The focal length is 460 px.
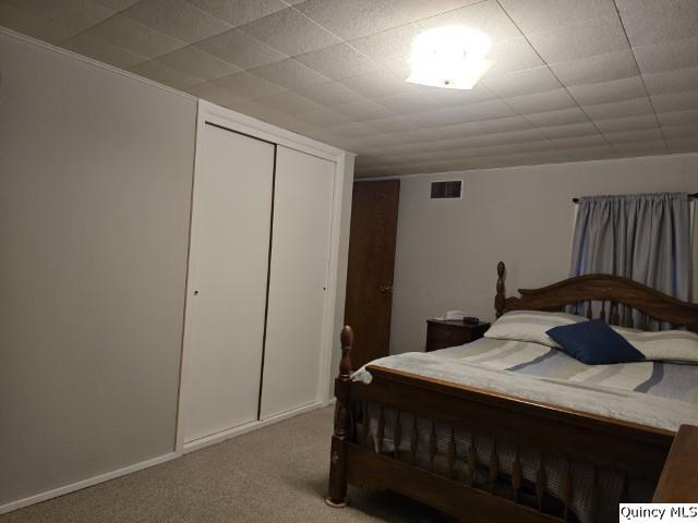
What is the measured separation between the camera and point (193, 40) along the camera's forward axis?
6.59ft

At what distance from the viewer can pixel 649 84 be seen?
2158 mm

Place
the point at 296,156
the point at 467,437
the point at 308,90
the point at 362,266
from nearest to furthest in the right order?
the point at 467,437, the point at 308,90, the point at 296,156, the point at 362,266

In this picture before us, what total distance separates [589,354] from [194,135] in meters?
2.78

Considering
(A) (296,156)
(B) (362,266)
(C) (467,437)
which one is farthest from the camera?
(B) (362,266)

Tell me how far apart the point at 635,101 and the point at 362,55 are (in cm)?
146

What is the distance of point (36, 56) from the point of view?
2.12m

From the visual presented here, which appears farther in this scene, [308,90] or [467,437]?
[308,90]

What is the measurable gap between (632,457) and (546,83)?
5.39 feet

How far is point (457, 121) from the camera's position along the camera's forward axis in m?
2.88

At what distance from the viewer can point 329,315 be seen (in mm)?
3934

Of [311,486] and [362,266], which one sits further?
[362,266]

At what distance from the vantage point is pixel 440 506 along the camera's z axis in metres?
2.04

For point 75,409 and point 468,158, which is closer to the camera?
point 75,409

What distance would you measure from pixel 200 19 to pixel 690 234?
3.49 m

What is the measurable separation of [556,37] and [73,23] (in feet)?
6.36

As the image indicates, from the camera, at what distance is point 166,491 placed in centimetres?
239

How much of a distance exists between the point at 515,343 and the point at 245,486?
205cm

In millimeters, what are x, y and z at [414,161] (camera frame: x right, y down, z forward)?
(590, -892, 4145)

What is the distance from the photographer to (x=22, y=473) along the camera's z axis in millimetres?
2156

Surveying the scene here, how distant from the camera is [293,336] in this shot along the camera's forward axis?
3666 millimetres

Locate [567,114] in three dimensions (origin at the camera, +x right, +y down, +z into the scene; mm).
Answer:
(1252, -840, 2654)

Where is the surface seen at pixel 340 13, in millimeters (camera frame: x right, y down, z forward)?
(-30, -904, 1690)
